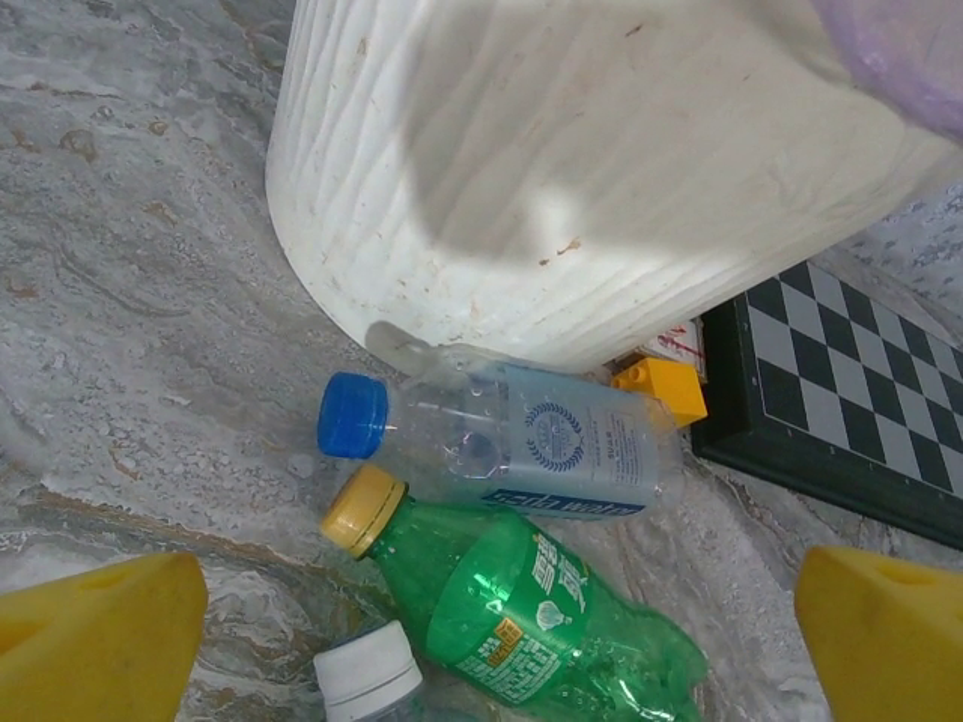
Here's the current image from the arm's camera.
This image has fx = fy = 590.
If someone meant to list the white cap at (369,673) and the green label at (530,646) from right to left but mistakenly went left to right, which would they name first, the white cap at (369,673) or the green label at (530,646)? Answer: the white cap
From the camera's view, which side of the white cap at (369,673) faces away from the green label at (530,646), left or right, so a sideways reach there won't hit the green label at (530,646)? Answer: left
